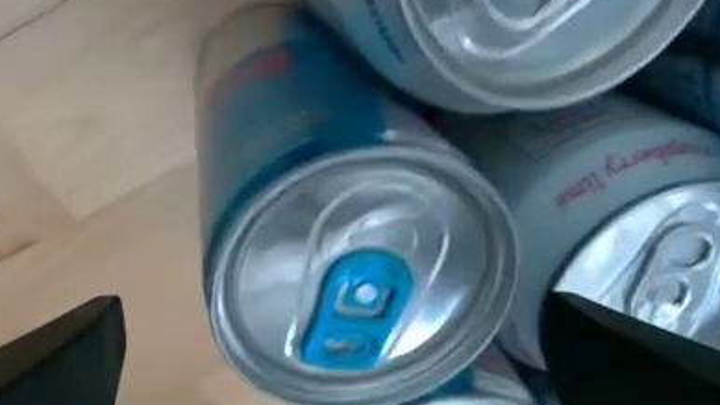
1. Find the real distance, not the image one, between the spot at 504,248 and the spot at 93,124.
I get 15.9 cm.
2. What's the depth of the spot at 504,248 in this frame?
It's roughly 11.0 cm from the lens.
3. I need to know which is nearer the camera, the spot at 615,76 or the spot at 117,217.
The spot at 615,76 is in front.
